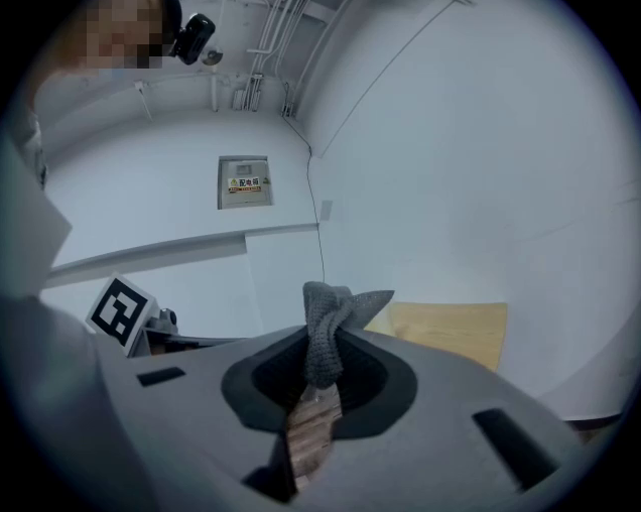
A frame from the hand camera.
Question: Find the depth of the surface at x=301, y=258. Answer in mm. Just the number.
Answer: 1304

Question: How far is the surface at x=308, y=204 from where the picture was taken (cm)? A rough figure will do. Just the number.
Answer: 136

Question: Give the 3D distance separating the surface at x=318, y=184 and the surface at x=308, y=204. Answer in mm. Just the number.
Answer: 211

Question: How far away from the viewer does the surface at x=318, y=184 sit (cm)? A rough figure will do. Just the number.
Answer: 135

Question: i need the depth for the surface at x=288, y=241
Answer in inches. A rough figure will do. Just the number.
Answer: 50

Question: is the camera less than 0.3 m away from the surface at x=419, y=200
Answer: no

